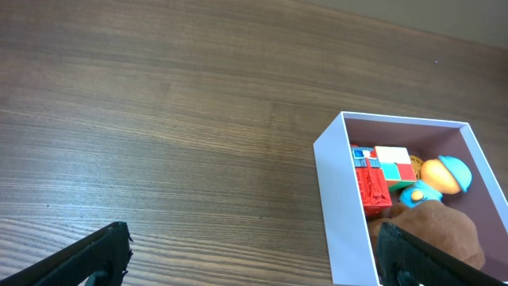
Robot, how far are your fingertips from the multicoloured cube @ 394,158? Tell me briefly.
I estimate 31.3 cm.
Is the brown plush toy at a distance of less than 20 cm from the tips of the gripper fingers?
No
Euclidean distance, fingertips → the blue hat? Tell me briefly.
approx 34.3 cm
